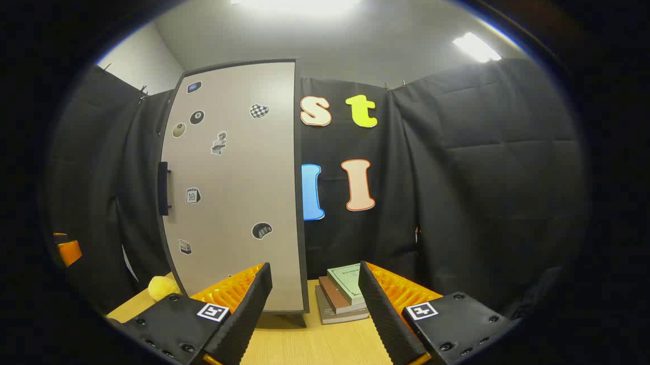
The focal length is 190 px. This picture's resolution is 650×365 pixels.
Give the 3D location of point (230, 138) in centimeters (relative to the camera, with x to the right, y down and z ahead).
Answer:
(-21.8, -12.0, 36.6)

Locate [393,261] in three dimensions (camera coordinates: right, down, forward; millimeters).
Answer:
(414, 521, 917)

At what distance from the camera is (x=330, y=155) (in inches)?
36.34

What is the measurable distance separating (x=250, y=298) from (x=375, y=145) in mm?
1005

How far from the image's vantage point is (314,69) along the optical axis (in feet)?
3.45

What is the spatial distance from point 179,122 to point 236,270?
1.558 feet

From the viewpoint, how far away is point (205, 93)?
14.14 inches

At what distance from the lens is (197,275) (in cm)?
33.1

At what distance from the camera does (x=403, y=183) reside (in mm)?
950

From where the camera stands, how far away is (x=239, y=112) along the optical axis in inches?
14.62

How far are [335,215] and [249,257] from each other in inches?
22.88

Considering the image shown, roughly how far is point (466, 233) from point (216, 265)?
976 mm

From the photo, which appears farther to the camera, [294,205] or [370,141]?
[370,141]

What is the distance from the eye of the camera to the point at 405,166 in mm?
956

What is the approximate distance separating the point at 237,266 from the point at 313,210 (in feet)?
1.76

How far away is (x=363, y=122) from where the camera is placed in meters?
0.99

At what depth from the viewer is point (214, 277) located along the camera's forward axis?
34.1cm

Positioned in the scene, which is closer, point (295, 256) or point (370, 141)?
point (295, 256)

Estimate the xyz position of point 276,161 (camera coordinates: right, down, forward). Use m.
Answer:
(-0.105, -0.052, 0.378)

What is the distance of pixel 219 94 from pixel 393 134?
904 millimetres

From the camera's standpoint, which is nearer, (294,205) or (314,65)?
(294,205)
